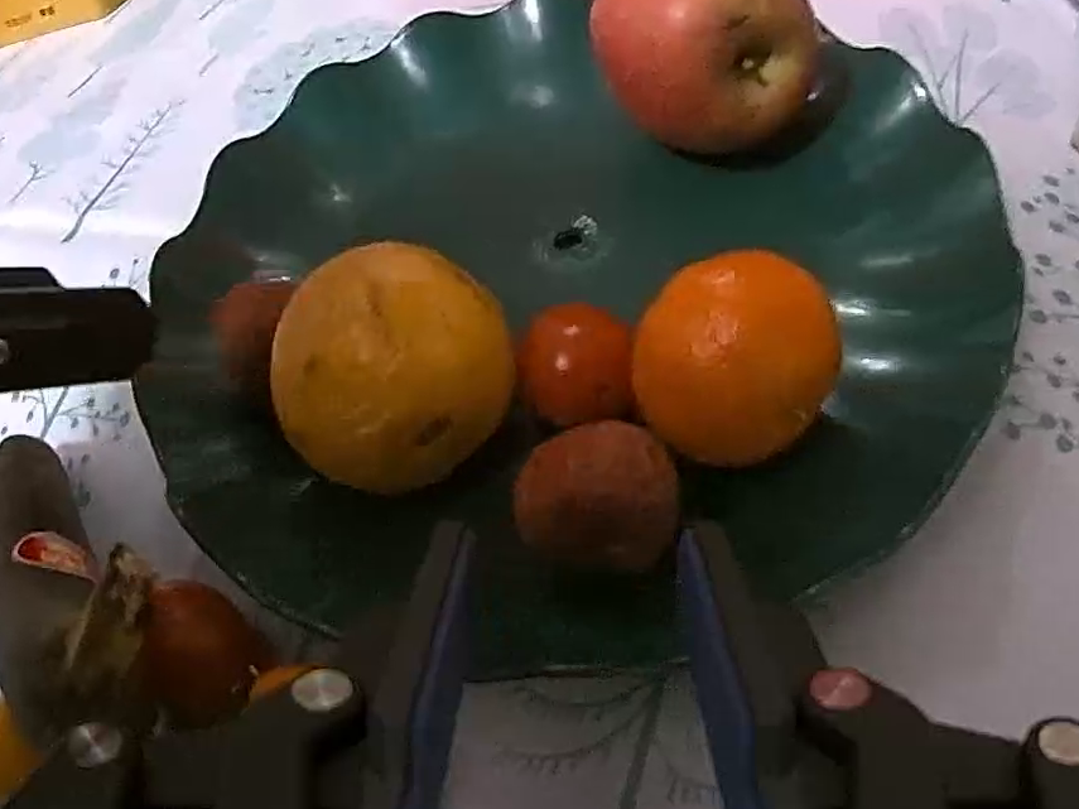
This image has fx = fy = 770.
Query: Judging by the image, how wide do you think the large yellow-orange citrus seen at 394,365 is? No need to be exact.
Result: 0.05 metres
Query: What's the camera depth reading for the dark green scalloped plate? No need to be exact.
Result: 0.26 metres
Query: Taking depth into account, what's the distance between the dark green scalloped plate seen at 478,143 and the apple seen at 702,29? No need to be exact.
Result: 0.10 metres
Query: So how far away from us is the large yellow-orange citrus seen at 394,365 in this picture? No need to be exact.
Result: 0.15 metres
